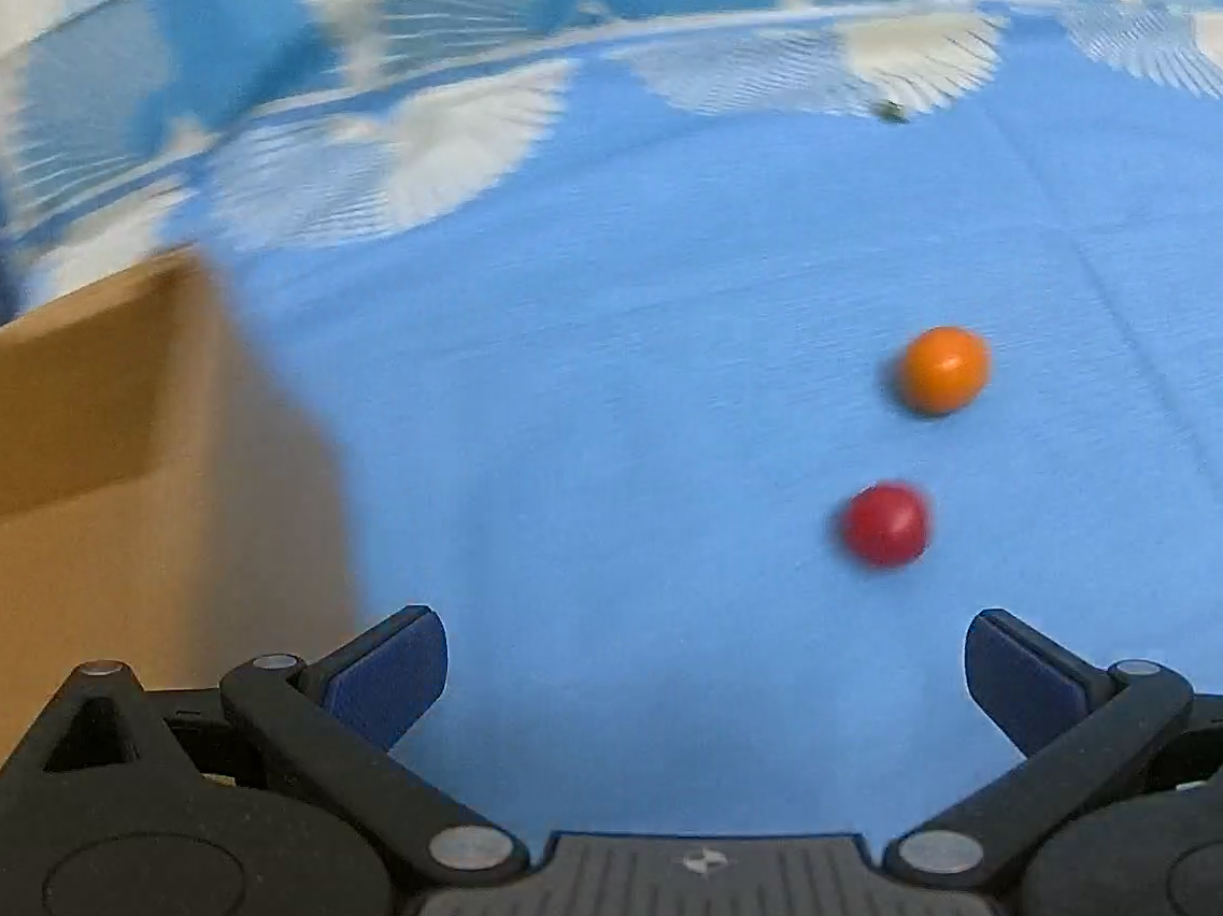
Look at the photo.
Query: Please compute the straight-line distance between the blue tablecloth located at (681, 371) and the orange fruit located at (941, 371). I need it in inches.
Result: Somewhere around 4.3in.
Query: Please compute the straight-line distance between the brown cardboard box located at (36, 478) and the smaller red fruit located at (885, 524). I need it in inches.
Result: Somewhere around 14.6in.
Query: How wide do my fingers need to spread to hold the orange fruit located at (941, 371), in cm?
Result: Roughly 4.0cm.
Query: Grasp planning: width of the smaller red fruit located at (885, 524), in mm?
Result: It's about 35mm across.
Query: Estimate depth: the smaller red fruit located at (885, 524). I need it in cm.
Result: The camera is 27.5cm from the smaller red fruit located at (885, 524).
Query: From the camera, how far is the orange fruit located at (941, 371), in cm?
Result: About 30.8cm.
